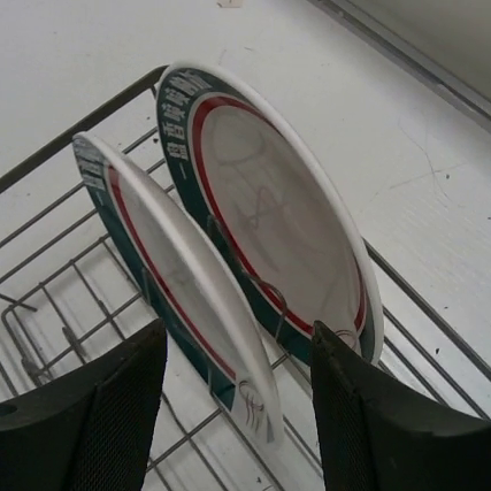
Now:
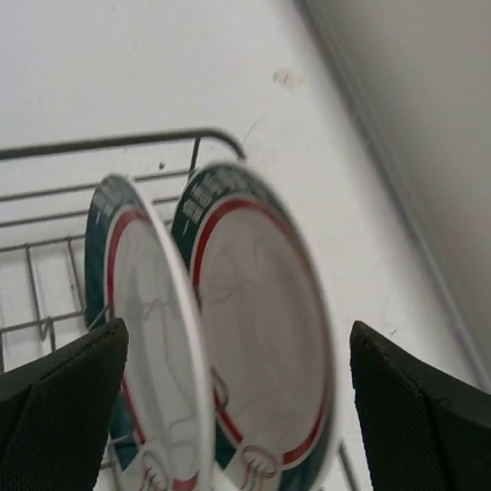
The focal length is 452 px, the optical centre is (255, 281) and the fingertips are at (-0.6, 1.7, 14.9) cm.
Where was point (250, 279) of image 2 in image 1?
[264, 186]
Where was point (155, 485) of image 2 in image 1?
[255, 405]
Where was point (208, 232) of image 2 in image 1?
[201, 161]
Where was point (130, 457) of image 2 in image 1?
[231, 396]
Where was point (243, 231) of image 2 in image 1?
[227, 136]
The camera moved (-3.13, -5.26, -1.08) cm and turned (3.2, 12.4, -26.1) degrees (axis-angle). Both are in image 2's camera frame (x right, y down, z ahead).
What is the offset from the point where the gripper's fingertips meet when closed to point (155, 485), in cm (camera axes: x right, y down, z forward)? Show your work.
Match in image 1: (255, 405)
Lens distortion: small
Corrected for the turn = (255, 405) rotated by (-3.2, -12.4, 26.1) degrees = (94, 401)
Shift in y = 401 - 485 = -84 px
Pixels from centre = 401 - 281 = 120 px
Depth = (focal length × move down - pixels from centre × move ahead) / shift = (452 × (-5.26) - 120 × (-1.08)) / (-84) = (-2377.52 - (-129.6)) / (-84) = -2247.92 / (-84) = 26.8 cm
Right of the camera = (x - centre x) × depth / focal length = (155 - 255) × 26.8 / 452 = -5.9 cm
Down from the camera = (y - centre y) × depth / focal length = (485 - 281) × 26.8 / 452 = 12.1 cm
Offset = (right, down, depth) - fingertips = (-5.9, 12.1, 26.8) - (-0.6, 1.7, 14.9) = (-5.3, 10.4, 11.9) cm
Is that point where the fingertips would close? no
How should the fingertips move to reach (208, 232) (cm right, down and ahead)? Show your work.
Match in image 1: (201, 161)
Lens distortion: small
Corrected for the turn = (201, 161) rotated by (-3.2, -12.4, 26.1) degrees = (158, 149)
Shift in y = 149 - 232 = -83 px
Pixels from centre = 149 - 281 = -132 px
Depth = (focal length × move down - pixels from centre × move ahead) / shift = (452 × (-5.26) - (-132) × (-1.08)) / (-83) = (-2377.52 - 142.56) / (-83) = -2520.08 / (-83) = 30.4 cm
Right of the camera = (x - centre x) × depth / focal length = (208 - 255) × 30.4 / 452 = -3.2 cm
Down from the camera = (y - centre y) × depth / focal length = (232 - 281) × 30.4 / 452 = -3.3 cm
Offset = (right, down, depth) - fingertips = (-3.2, -3.3, 30.4) - (-0.6, 1.7, 14.9) = (-2.6, -5.0, 15.5) cm
Is that point where the fingertips would close? no
